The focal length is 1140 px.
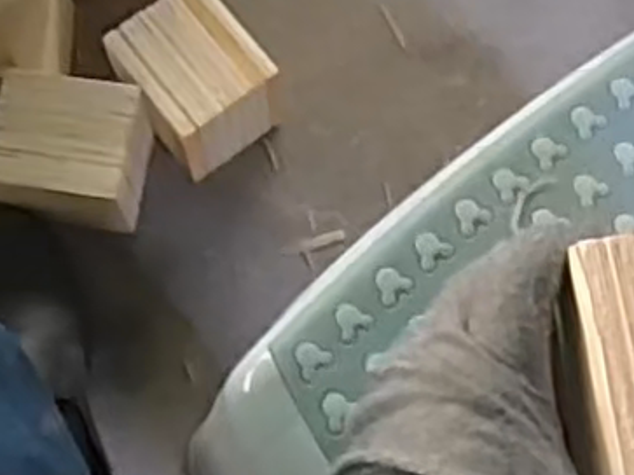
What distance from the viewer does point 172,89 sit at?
2.462 feet

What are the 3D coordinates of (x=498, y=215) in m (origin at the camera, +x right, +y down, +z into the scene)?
(0.080, -0.010, 0.508)

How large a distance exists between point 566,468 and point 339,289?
0.446 ft

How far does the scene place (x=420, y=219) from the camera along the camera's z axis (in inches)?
20.01

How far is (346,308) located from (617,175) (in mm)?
136

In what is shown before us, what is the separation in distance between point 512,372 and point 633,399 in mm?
40

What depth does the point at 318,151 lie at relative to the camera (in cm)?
84.2

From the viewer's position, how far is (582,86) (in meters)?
0.53

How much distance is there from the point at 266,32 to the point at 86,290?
0.793ft

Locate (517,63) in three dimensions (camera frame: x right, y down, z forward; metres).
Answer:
(0.150, -0.131, 0.855)

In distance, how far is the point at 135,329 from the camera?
792 mm

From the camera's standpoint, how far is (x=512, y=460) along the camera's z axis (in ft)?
1.26

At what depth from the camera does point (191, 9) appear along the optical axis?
0.76 metres

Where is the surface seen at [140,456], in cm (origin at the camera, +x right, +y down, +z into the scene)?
(-11.8, 14.6, 76.5)

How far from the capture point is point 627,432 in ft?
1.28

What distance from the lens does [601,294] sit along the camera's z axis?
403 mm

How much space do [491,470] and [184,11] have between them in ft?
1.54
